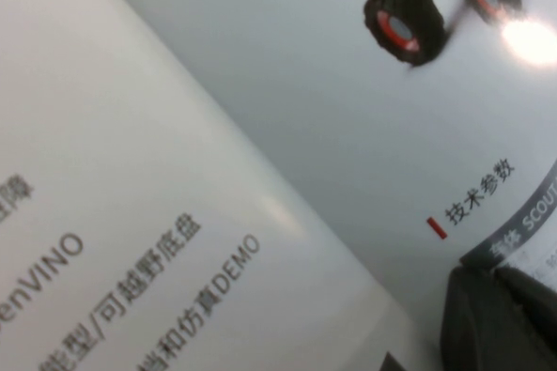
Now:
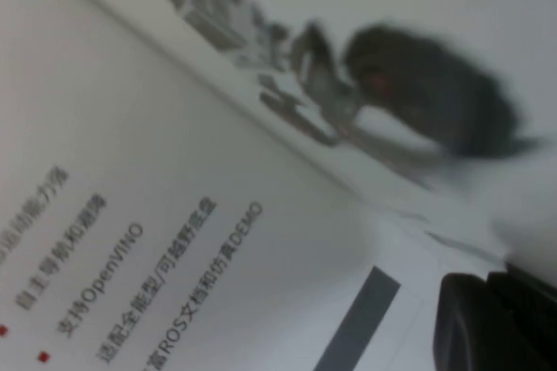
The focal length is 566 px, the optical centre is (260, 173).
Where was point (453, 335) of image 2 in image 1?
on the gripper
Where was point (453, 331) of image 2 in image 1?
on the gripper
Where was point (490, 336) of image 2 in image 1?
on the gripper
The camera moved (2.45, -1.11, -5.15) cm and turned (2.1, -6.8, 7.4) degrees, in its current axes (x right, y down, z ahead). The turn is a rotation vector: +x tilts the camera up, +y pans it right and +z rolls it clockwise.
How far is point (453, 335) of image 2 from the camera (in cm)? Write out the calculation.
In image 1: it moves with the camera, so can't triangulate
Depth ≈ 10.1 cm
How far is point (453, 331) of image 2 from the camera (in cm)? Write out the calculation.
In image 1: it moves with the camera, so can't triangulate
Depth ≈ 10.1 cm
